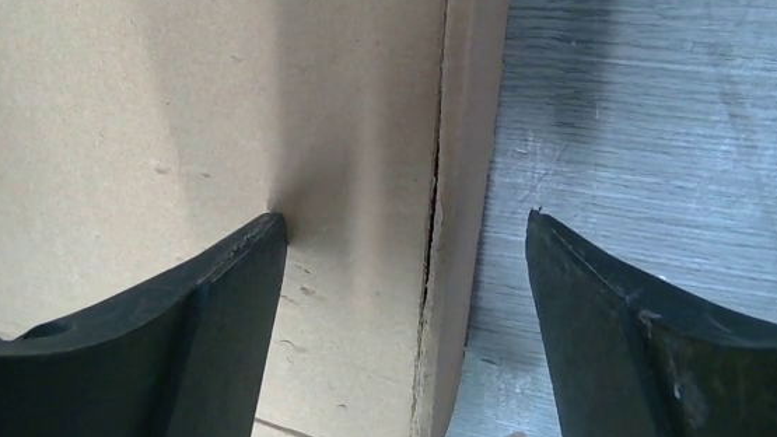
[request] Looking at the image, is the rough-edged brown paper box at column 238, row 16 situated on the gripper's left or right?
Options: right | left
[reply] left
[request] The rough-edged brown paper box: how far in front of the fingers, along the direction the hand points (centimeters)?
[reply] 2.3 cm.
